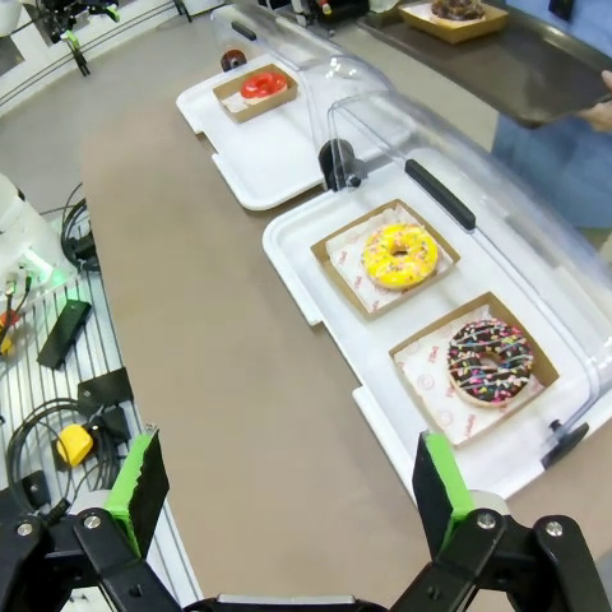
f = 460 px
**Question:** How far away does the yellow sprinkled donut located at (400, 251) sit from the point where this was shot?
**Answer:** roughly 54.8 centimeters

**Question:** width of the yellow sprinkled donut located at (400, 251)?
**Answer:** roughly 9.2 centimeters

